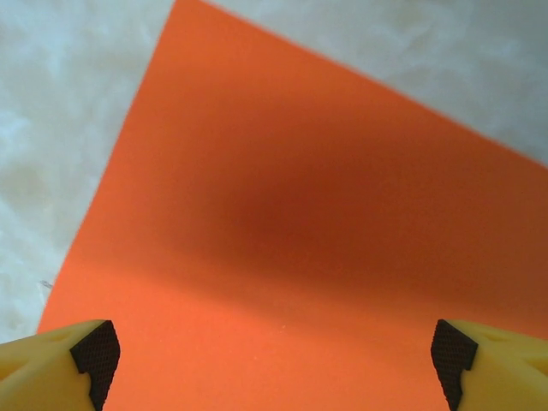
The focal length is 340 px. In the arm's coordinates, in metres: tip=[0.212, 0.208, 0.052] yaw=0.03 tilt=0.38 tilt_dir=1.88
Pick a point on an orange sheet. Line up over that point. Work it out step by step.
Orange sheet: pixel (289, 218)
Going straight down, the gripper lands at: (287, 286)
Offset right in the image ≈ 0.001 m
Offset up in the image ≈ 0.028 m
Image right, in the arm's axes = (cos(yaw), sin(yaw)) = (cos(0.03), sin(0.03)) = (1.000, 0.030)
Image up, in the arm's axes = (-sin(yaw), cos(yaw)) = (-0.030, 1.000)
Move = offset right × image right + offset up × image up = 0.001 × (1.000, 0.030) + 0.028 × (-0.030, 1.000) = (0.000, 0.028) m
Target = tip + move = (0.212, 0.208) + (0.000, 0.028) = (0.212, 0.236) m
Distance to move = √(0.000² + 0.028²) = 0.028 m
Already lined up (within 0.02 m)? 0.028 ≥ 0.02, so no
